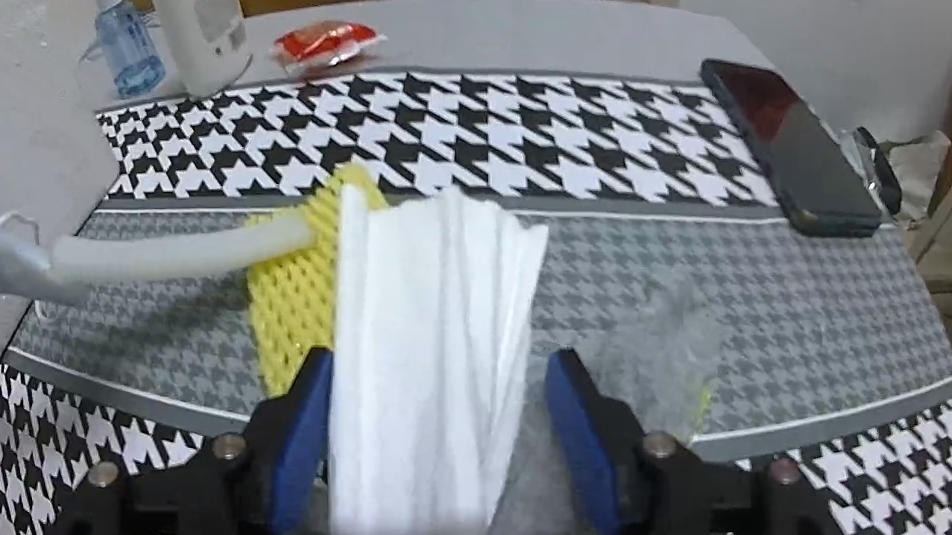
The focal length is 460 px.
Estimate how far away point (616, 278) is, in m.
0.175
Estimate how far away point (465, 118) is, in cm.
25.2
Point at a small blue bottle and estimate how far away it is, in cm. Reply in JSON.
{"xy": [136, 67], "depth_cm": 32.1}
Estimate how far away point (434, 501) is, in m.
0.093
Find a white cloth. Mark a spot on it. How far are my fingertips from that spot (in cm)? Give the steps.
Where the fingertips would meet: at (445, 365), depth ~ 12.9 cm
White cloth: at (438, 279), depth ~ 12.5 cm
Forward = object depth - fingertip depth = 12.5 - 12.9 = -0.4 cm
Right of the fingertips ~ -0.2 cm
Down from the fingertips ~ -2.6 cm
Total distance = sqrt(forward**2 + right**2 + down**2) = sqrt((-0.4)**2 + (-0.2)**2 + (-2.6)**2) = 2.6 cm
